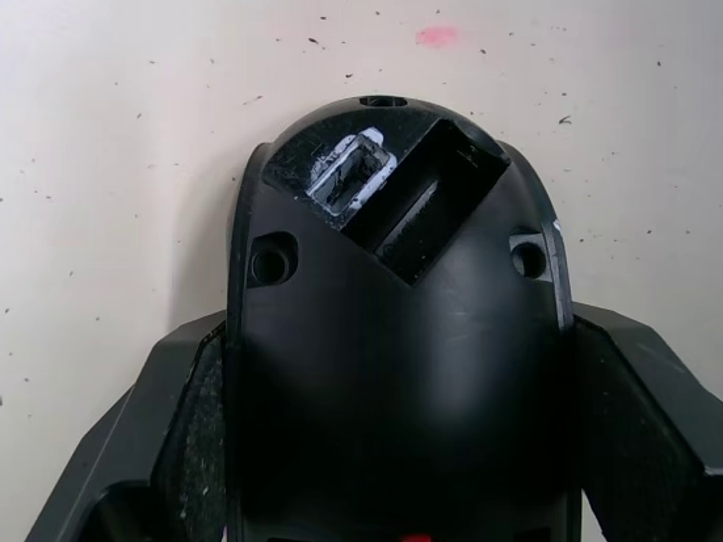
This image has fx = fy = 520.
For the log: distance between the surface at (197, 177) and the surface at (63, 139)?
(1) 48 millimetres (2) 104 millimetres (3) 71 millimetres (4) 33 millimetres
Answer:
(4)
For the log: distance between the surface at (601, 269) and the surface at (466, 278)?
(1) 24 millimetres (2) 45 millimetres
Answer:
(2)
For the log: distance between the surface at (79, 391) and the surface at (226, 336)?
(1) 29 millimetres (2) 43 millimetres
Answer:
(2)
Depth reading at the surface at (79, 391)?
(1) 266 millimetres (2) 165 millimetres (3) 102 millimetres
Answer:
(3)
